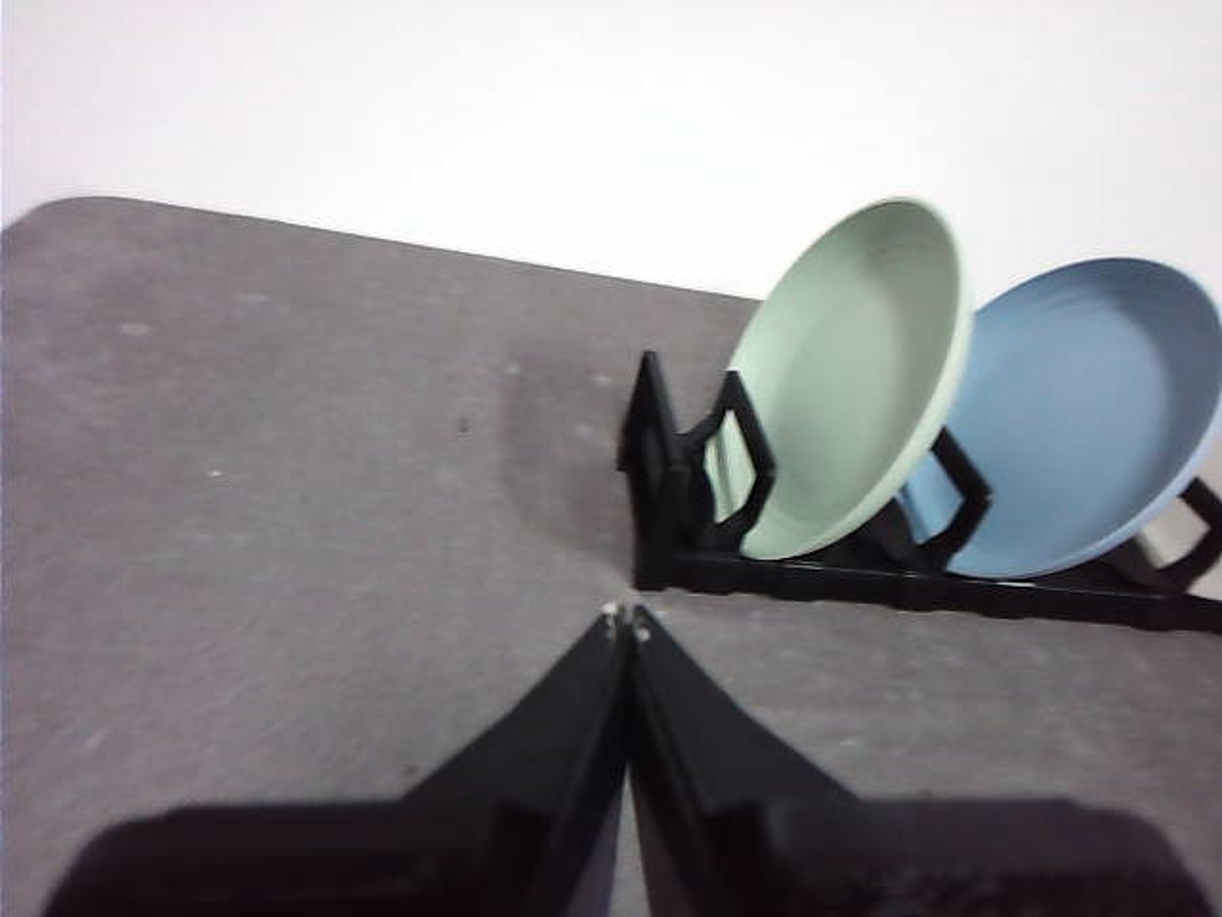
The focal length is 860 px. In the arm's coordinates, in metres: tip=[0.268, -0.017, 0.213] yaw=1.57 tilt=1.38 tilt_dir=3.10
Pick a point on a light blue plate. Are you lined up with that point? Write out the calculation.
Light blue plate: at (1083, 411)
Spot straight below the gripper: below the image
Offset right in the image ≈ 0.278 m
Offset up in the image ≈ 0.327 m
Image right, in the arm's axes = (cos(yaw), sin(yaw)) = (cos(1.57), sin(1.57)) = (0.001, 1.000)
Image up, in the arm's axes = (-sin(yaw), cos(yaw)) = (-1.000, 0.001)
Move = offset right × image right + offset up × image up = 0.278 × (0.001, 1.000) + 0.327 × (-1.000, 0.001) = (-0.327, 0.278) m
Target = tip + move = (0.268, -0.017) + (-0.327, 0.278) = (-0.059, 0.261) m
Length of the move = √((-0.327)² + 0.278²) = 0.429 m
Lined up (within 0.02 m)? 0.429 ≥ 0.02, so no
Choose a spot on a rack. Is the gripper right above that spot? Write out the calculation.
Rack: at (875, 564)
Spot straight below the gripper: below the image
Offset right in the image ≈ 0.176 m
Offset up in the image ≈ 0.275 m
Image right, in the arm's axes = (cos(yaw), sin(yaw)) = (cos(1.57), sin(1.57)) = (0.001, 1.000)
Image up, in the arm's axes = (-sin(yaw), cos(yaw)) = (-1.000, 0.001)
Move = offset right × image right + offset up × image up = 0.176 × (0.001, 1.000) + 0.275 × (-1.000, 0.001) = (-0.275, 0.176) m
Target = tip + move = (0.268, -0.017) + (-0.275, 0.176) = (-0.007, 0.159) m
Length of the move = √((-0.275)² + 0.176²) = 0.326 m
Lined up (within 0.02 m)? 0.326 ≥ 0.02, so no
